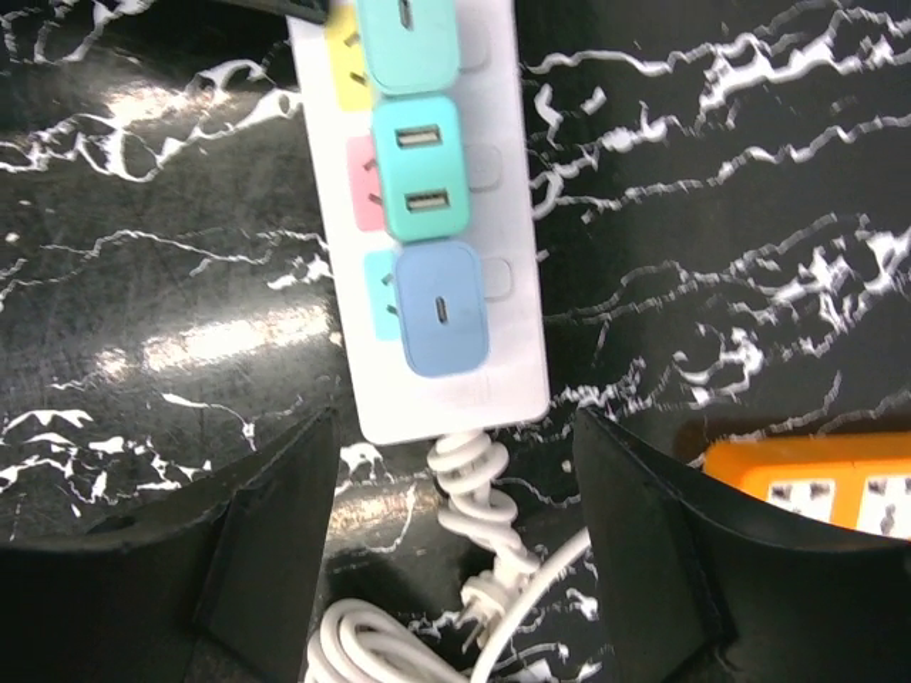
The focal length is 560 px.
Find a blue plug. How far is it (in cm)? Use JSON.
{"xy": [437, 273], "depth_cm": 17.0}
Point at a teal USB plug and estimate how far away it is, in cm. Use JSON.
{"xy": [416, 128], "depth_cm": 15.9}
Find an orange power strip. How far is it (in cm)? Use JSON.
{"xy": [849, 483], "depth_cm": 25.6}
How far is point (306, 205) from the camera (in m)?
0.231
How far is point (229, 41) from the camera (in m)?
0.213
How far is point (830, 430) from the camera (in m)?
0.285
